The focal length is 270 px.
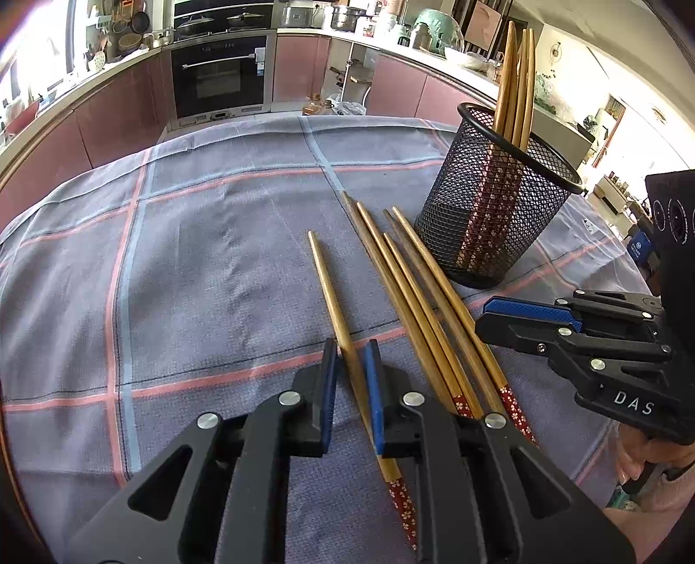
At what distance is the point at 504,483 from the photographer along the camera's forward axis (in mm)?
42

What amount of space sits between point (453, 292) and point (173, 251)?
177 mm

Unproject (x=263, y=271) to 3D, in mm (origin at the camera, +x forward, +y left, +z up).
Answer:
(147, 49, 5)

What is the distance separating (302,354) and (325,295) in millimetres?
35

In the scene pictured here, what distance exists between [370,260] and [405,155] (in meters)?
0.151

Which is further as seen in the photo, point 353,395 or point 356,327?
point 356,327

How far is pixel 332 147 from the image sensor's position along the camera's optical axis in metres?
0.237

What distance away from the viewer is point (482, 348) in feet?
0.438

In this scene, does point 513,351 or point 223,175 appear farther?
point 223,175

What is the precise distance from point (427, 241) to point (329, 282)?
0.073m

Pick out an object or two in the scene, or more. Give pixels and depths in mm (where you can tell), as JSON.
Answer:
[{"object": "black mesh cup", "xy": [491, 217]}, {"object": "grey-blue checked cloth", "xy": [196, 260], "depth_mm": 142}, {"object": "oven", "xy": [217, 74], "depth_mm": 1421}]

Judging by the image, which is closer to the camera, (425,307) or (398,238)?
(425,307)

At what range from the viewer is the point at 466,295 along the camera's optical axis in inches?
6.41

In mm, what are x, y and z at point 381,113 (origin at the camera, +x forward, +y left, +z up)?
(1096, -153, 802)

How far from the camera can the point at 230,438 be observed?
0.209 feet

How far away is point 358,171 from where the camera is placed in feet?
0.729

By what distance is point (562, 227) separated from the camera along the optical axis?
246 mm

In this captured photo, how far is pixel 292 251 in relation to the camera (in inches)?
6.27
